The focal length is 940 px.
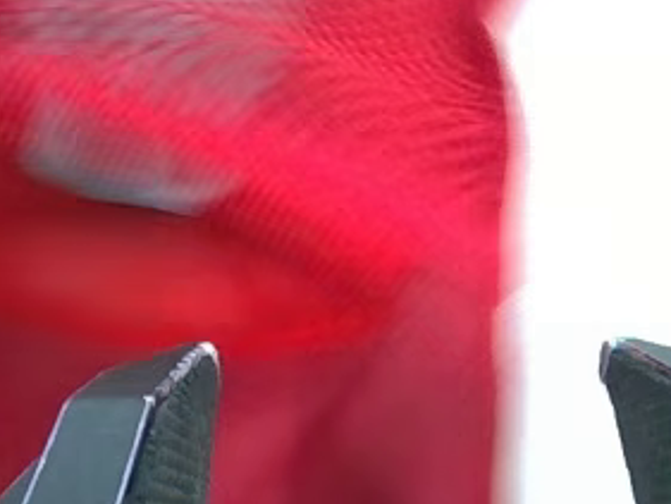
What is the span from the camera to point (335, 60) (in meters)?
0.161

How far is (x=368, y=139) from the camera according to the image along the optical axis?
0.151m

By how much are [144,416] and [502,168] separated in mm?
100

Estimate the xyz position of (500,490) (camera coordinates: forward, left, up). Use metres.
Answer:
(0.126, -0.023, -0.033)

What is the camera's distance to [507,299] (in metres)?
0.143

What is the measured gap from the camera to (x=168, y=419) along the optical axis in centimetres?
7.7

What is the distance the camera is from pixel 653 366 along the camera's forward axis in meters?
0.088

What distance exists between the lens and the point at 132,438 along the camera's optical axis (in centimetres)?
7.0

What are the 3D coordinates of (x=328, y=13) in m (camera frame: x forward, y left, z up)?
(0.168, 0.001, 0.042)

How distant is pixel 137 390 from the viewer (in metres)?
0.076

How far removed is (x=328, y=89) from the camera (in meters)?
0.155

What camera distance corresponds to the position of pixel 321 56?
6.30 inches

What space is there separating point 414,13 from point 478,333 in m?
0.073

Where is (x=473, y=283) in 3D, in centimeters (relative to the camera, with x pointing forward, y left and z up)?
(13.5, -2.0, -0.5)
